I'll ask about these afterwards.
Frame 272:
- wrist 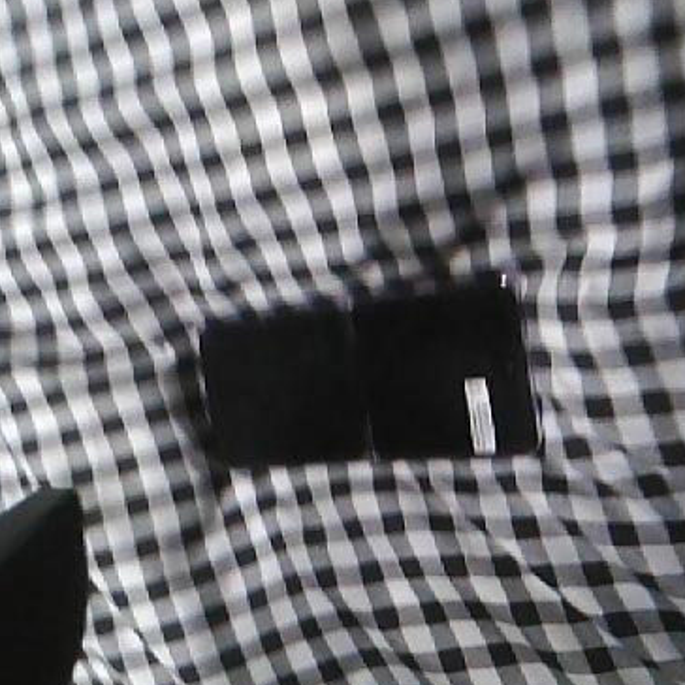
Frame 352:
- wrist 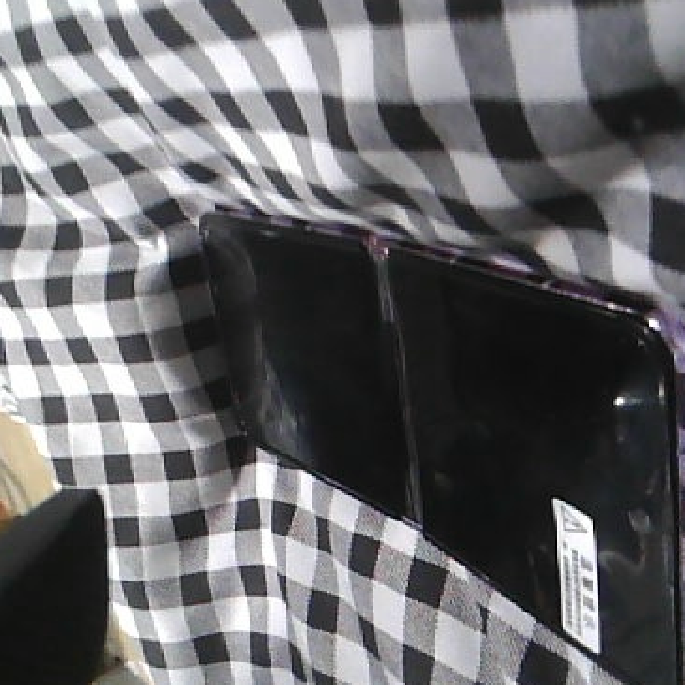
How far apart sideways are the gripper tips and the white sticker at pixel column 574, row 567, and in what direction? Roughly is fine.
3 cm right
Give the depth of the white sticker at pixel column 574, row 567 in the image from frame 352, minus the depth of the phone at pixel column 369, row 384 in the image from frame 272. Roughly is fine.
-26 cm
